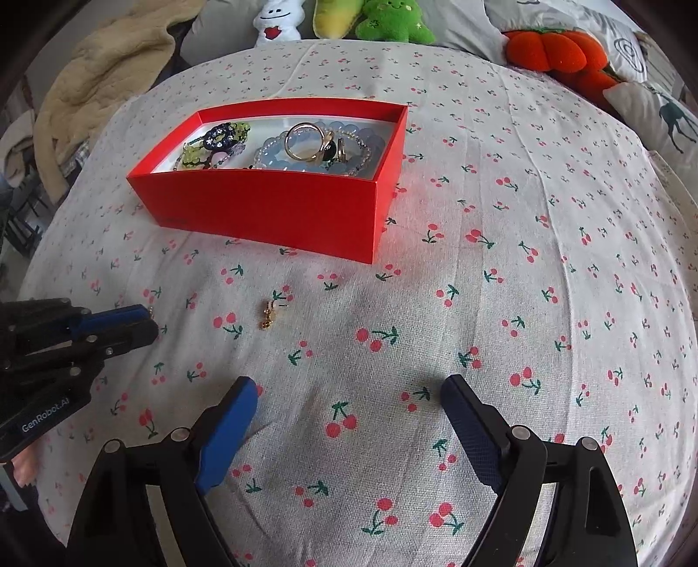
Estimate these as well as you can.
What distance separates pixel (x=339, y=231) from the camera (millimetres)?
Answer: 127
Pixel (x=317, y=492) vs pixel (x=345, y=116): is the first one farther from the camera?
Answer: nope
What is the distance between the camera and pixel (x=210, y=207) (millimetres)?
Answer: 134
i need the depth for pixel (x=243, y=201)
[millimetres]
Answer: 124
